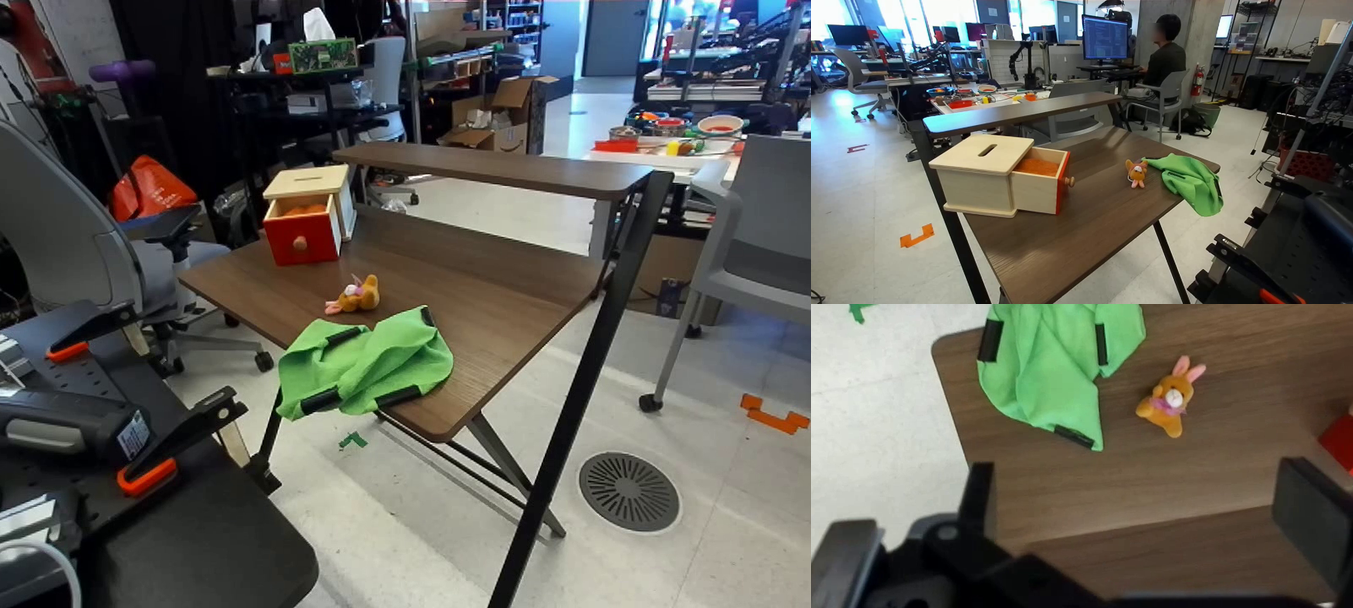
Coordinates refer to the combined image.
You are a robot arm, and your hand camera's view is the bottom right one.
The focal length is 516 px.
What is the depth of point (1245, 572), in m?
0.68
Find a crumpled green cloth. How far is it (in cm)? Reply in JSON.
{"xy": [1062, 345], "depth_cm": 57.3}
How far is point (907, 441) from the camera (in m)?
1.50
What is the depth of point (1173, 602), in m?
0.09
